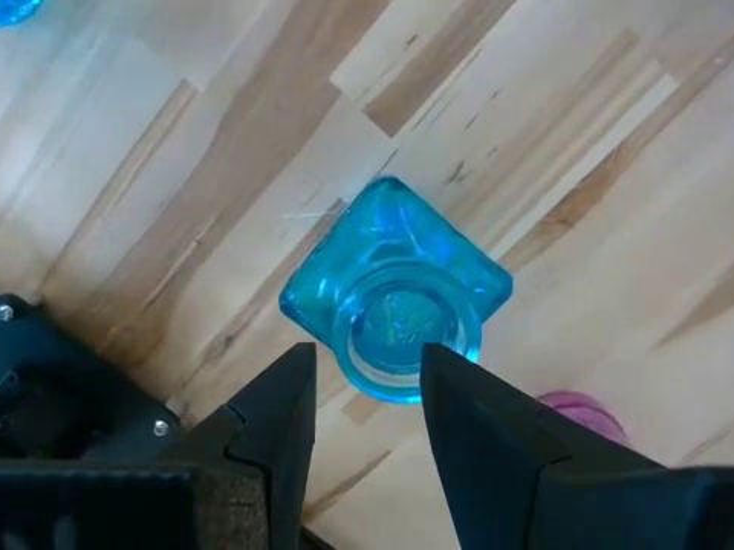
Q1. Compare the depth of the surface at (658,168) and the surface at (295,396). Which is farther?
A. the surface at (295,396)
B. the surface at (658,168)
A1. B.

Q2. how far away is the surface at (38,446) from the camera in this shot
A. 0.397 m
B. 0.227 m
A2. B.

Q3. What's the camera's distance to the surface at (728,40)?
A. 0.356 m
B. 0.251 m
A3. B.

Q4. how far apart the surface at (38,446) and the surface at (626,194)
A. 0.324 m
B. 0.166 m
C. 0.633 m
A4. A.

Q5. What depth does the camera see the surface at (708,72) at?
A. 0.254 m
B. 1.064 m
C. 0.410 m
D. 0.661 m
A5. A.

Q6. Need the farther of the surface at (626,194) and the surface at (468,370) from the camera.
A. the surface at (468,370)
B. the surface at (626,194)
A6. B.

